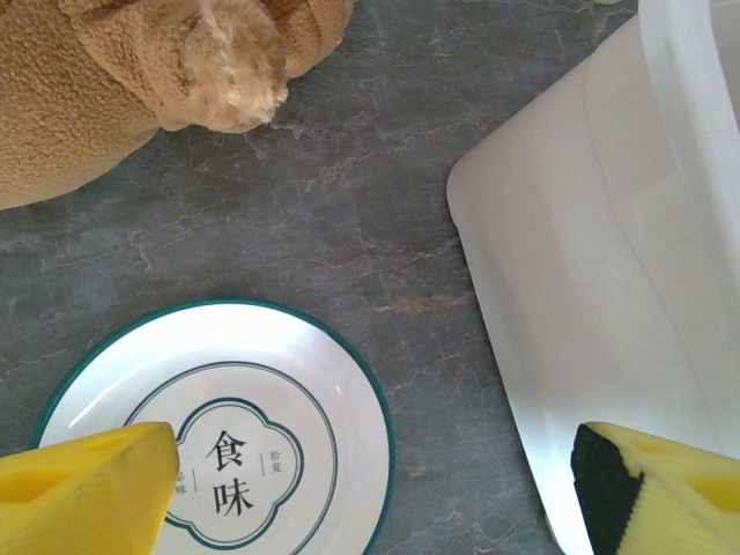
**Question:** Would the left arm have the shorter reach to the green-rimmed plate at (220, 445), if arms stood at the photo's left and right edges?
**Answer:** Yes.

**Question:** Which half of the photo, left or right, would you crop off to keep the part of the bin at (601, 266)?
**Answer:** Left.

**Question:** If someone accidentally deleted half the image and the part of the green-rimmed plate at (220, 445) vanished, which half went, left or right?
**Answer:** Left.

